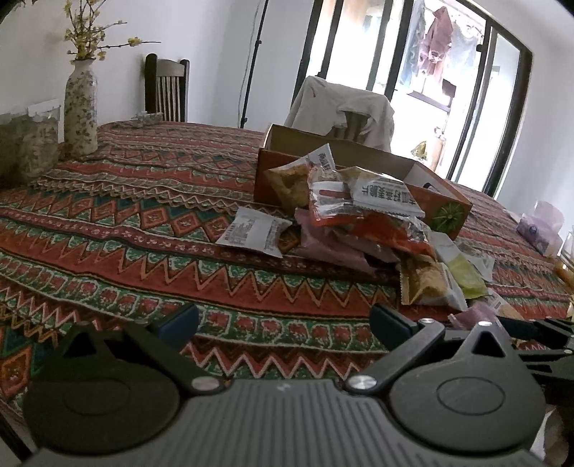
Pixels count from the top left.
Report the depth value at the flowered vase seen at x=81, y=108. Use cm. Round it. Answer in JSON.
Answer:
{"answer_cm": 34}
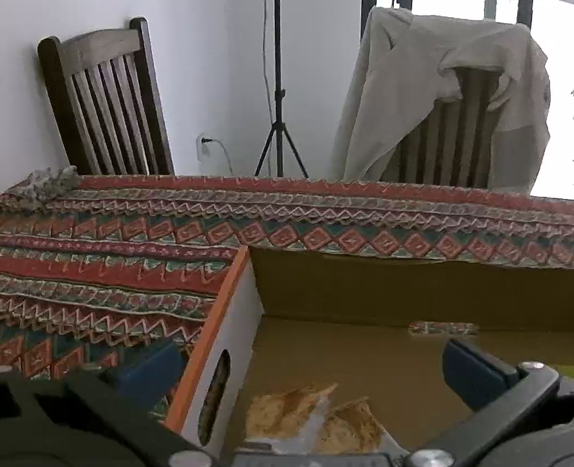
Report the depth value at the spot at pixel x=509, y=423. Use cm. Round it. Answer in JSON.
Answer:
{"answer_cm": 7}
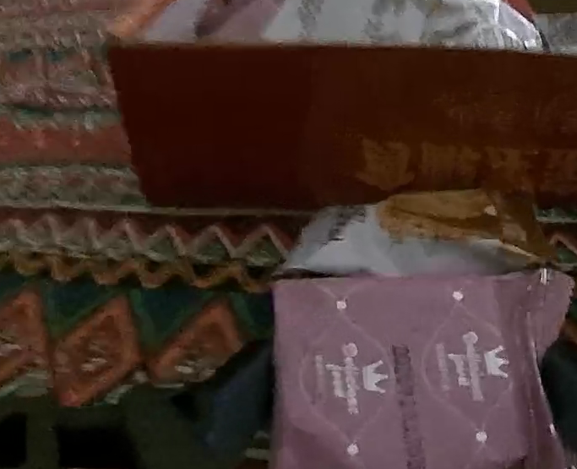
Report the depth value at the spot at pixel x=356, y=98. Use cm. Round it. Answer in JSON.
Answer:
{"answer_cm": 20}
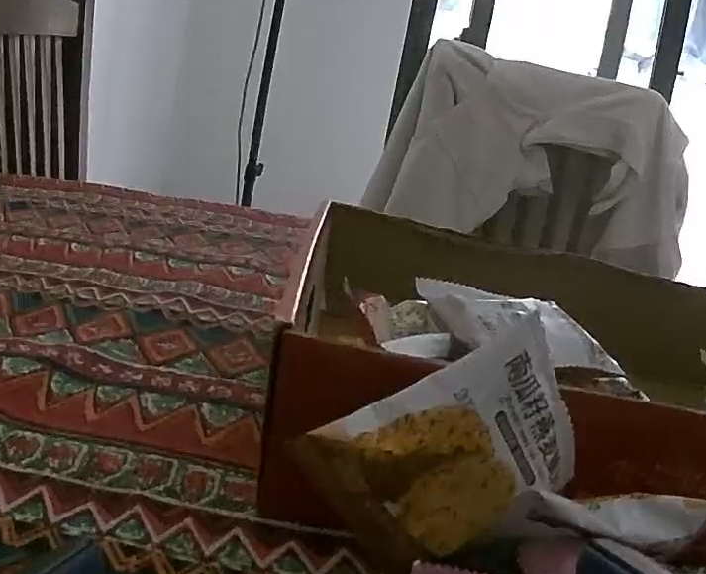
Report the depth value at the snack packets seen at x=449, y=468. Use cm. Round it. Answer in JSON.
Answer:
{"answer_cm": 21}
